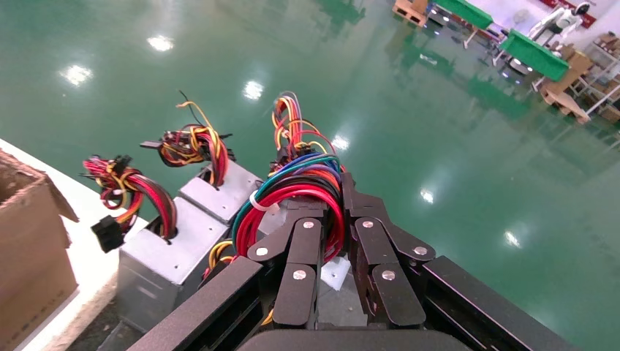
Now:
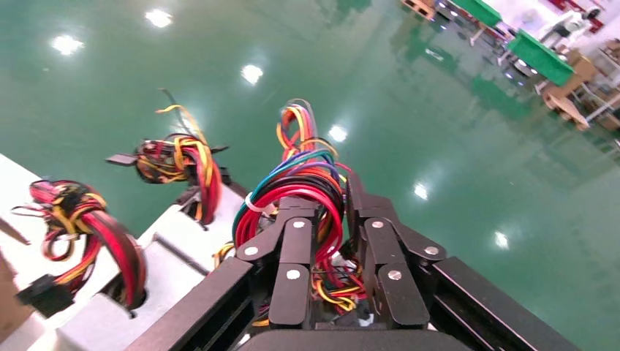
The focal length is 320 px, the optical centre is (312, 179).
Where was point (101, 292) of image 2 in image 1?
[146, 228]
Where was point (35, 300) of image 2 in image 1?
[103, 232]
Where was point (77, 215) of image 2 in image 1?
[124, 176]
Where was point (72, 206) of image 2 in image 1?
[121, 170]
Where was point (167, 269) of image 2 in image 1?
[190, 215]
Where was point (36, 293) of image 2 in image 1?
[104, 226]
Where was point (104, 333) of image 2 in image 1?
[150, 253]
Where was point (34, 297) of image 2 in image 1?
[103, 229]
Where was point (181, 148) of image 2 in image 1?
[195, 134]
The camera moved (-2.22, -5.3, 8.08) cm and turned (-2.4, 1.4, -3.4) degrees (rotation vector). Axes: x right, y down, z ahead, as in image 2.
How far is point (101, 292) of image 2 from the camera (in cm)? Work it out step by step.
In image 1: (146, 228)
Lens distortion: small
Corrected for the turn = (146, 228) rotated by (2.4, -1.4, 3.4) degrees = (135, 205)
Shift in y = 205 - 292 = -87 px
Pixels from centre = 205 - 179 = 26 px
Depth = (focal length * move down - pixels from centre * move ahead) / shift = (320 * (-5.3) - 26 * 8.08) / (-87) = (-1696 - 210.08) / (-87) = -1906.08 / (-87) = 21.9 cm
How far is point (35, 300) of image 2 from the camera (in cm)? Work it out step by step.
In image 1: (103, 232)
Lens distortion: small
Corrected for the turn = (103, 232) rotated by (2.4, -1.4, 3.4) degrees = (90, 206)
Shift in y = 206 - 300 = -94 px
Pixels from centre = 206 - 179 = 27 px
Depth = (focal length * move down - pixels from centre * move ahead) / shift = (320 * (-5.3) - 27 * 8.08) / (-94) = (-1696 - 218.16) / (-94) = -1914.16 / (-94) = 20.4 cm
